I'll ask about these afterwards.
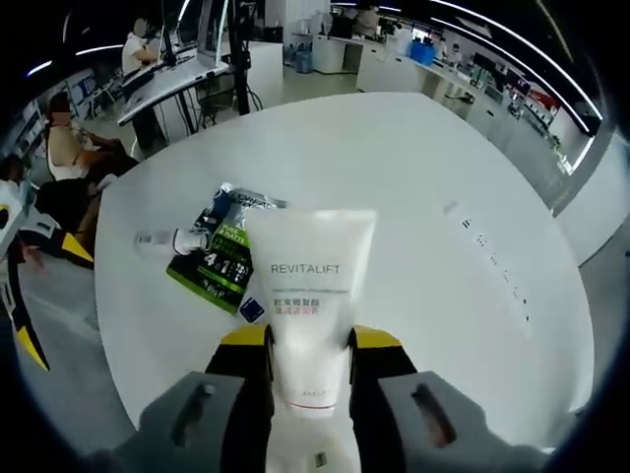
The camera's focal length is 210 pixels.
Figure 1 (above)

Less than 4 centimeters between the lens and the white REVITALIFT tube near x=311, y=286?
No
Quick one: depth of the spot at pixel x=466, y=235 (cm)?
27.3 centimeters
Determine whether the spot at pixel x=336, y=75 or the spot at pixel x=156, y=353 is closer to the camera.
The spot at pixel x=156, y=353
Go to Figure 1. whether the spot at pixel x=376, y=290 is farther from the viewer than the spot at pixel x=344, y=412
Yes
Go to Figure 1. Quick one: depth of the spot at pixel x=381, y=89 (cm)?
202.4 centimeters
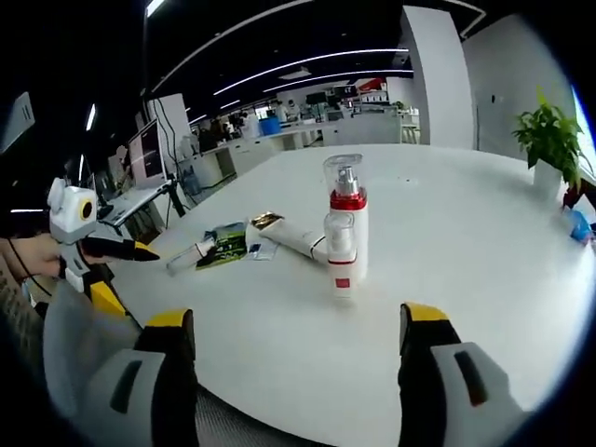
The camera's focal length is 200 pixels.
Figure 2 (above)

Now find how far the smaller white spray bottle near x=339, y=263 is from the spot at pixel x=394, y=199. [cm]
32.2 centimeters
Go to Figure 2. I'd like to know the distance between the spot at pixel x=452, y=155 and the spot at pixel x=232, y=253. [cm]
95.7 centimeters
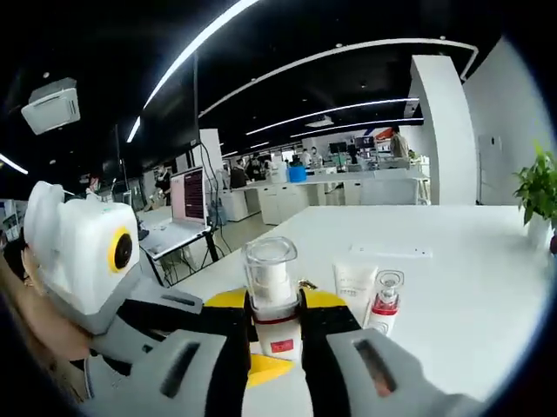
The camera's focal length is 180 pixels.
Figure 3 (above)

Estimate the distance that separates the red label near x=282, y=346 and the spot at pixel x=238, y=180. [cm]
380.9 centimeters
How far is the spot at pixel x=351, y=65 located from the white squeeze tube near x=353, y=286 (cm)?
351.3 centimeters
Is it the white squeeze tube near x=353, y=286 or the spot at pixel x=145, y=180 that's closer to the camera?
The white squeeze tube near x=353, y=286
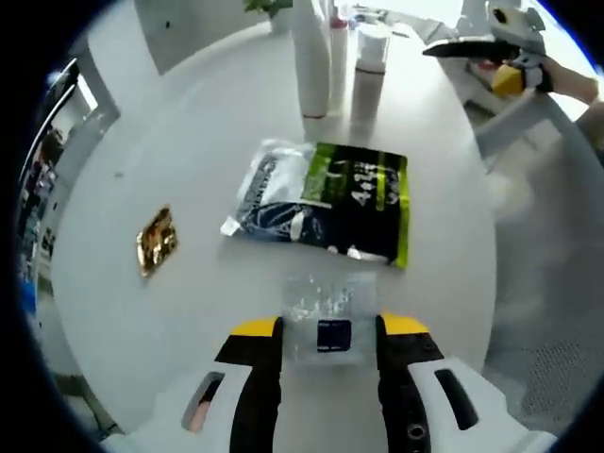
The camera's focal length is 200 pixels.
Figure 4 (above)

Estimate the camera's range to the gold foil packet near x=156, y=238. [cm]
16.2 centimeters
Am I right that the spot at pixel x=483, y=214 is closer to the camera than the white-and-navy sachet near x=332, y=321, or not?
No
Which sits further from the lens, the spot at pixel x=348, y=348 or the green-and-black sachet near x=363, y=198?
The green-and-black sachet near x=363, y=198
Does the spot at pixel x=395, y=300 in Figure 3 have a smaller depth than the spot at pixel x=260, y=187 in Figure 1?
Yes
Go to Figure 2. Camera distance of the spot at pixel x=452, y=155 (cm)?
64.9 centimeters
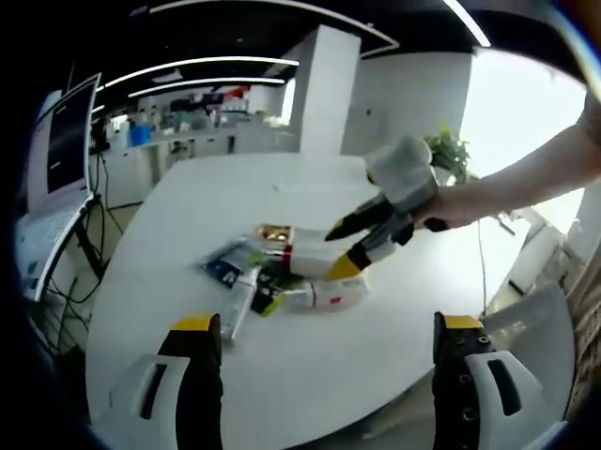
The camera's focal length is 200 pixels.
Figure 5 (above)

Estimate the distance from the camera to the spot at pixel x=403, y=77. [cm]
210.4 centimeters
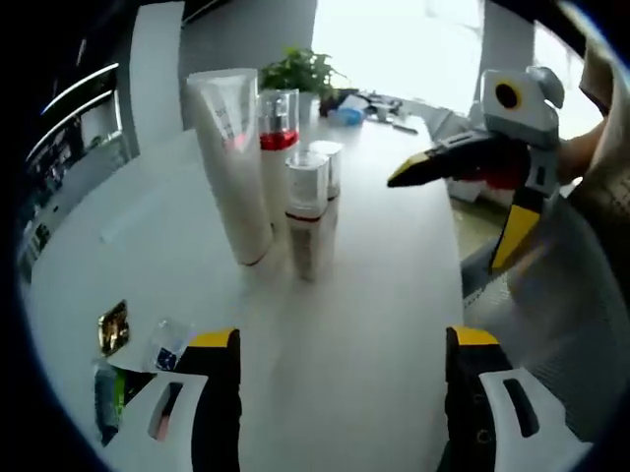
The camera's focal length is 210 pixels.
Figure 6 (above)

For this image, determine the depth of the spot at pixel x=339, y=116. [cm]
72.9 centimeters
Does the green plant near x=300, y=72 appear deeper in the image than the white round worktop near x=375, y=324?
Yes
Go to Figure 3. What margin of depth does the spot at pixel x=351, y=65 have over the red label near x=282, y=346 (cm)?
218.1 centimeters
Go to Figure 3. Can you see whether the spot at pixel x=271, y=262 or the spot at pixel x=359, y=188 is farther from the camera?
The spot at pixel x=359, y=188
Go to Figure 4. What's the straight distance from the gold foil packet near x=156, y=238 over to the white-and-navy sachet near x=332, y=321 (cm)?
19.8 centimeters
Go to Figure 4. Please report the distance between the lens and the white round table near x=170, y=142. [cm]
22.4 centimeters
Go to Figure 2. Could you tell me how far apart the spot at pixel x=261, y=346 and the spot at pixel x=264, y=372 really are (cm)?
3.5 centimeters
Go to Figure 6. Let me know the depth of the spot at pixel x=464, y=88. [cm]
134.7 centimeters
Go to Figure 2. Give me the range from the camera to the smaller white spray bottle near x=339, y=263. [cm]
18.1 centimeters
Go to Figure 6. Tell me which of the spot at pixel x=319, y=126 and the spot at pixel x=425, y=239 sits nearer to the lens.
The spot at pixel x=425, y=239
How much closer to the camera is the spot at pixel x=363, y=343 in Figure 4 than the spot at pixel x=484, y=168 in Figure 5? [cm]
154.0 centimeters
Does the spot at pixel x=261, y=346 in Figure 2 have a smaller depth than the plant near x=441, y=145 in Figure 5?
Yes
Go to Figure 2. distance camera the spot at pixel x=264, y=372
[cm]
16.7 centimeters
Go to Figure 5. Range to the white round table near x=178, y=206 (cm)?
43.7 centimeters
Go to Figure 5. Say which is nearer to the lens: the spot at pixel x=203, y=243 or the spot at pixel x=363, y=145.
The spot at pixel x=203, y=243
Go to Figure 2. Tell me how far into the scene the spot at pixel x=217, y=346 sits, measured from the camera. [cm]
20.0 centimeters
